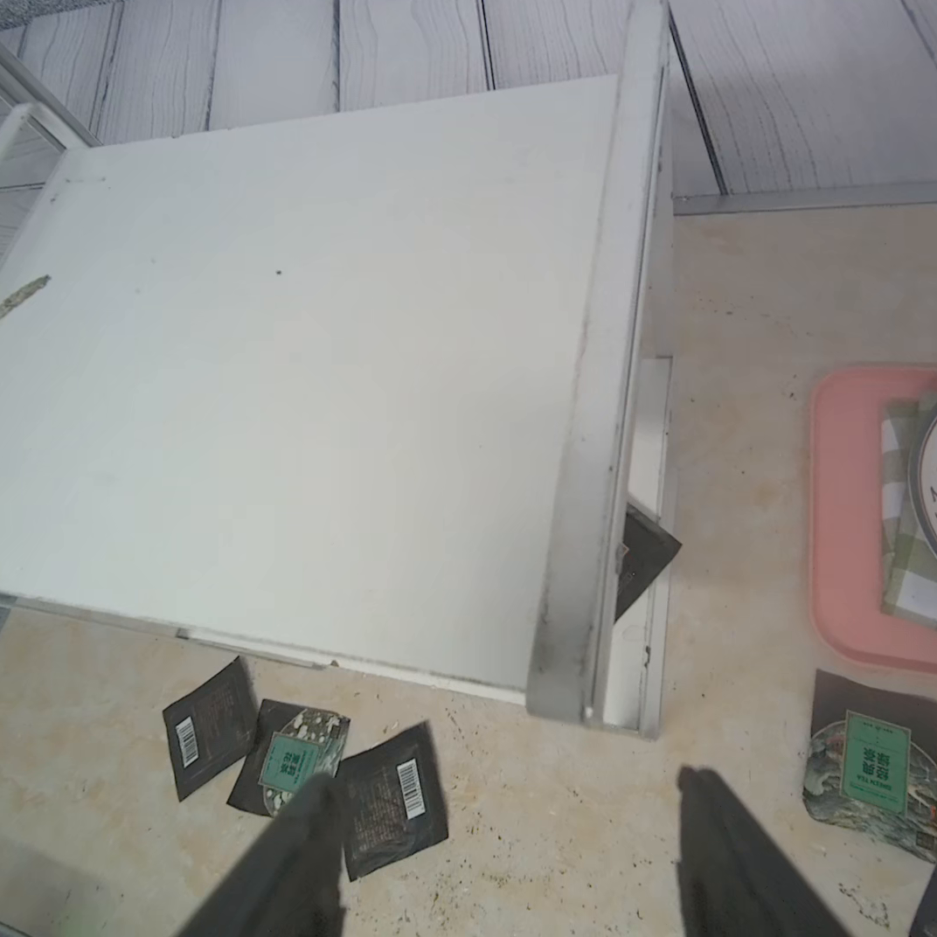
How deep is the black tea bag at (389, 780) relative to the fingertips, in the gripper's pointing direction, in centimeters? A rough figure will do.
24 cm forward.
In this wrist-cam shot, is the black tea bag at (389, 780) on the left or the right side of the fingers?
Confirmed: left.
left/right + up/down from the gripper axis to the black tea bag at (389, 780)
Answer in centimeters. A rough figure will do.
It's 10 cm left and 33 cm down.
